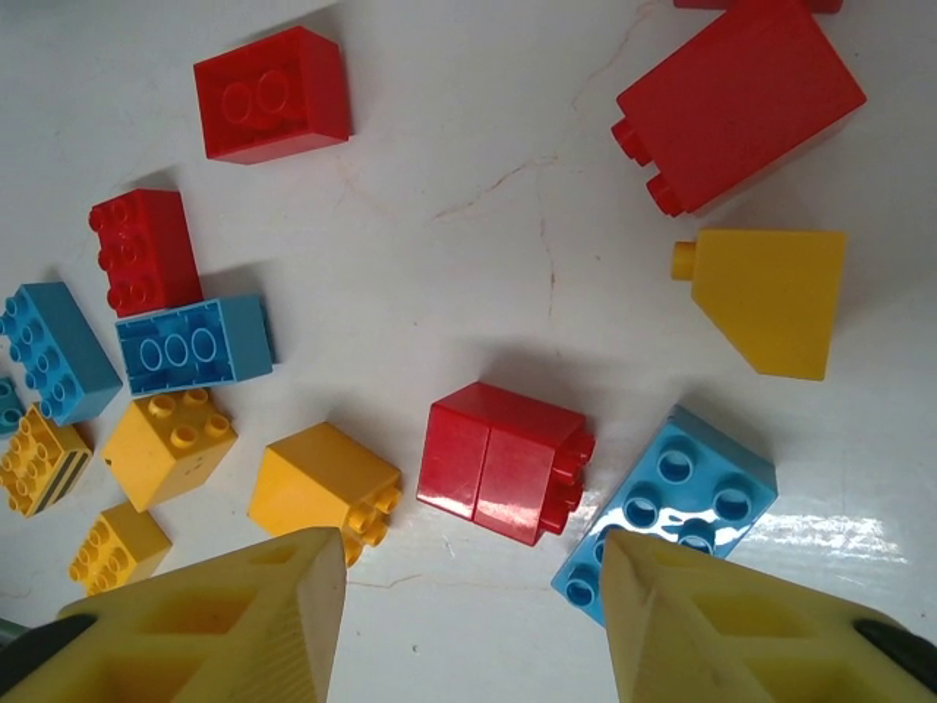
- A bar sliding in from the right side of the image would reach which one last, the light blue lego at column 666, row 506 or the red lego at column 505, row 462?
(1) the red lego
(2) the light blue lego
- (1)
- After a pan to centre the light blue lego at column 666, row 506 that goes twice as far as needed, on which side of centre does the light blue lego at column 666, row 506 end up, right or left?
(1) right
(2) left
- (2)
